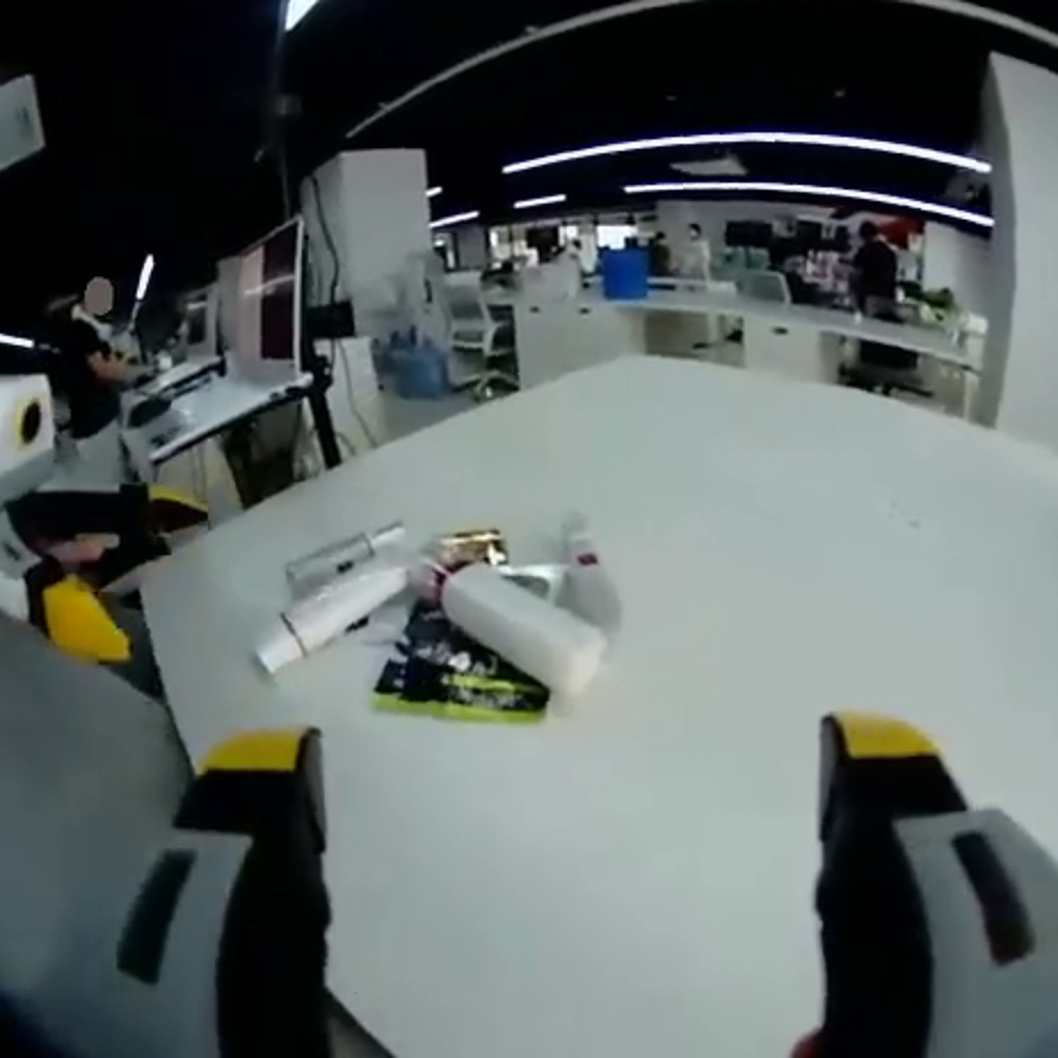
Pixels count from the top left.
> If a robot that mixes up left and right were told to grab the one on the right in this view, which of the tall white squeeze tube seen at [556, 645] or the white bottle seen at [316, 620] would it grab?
The white bottle.
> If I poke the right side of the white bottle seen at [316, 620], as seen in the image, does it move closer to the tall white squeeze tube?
No.
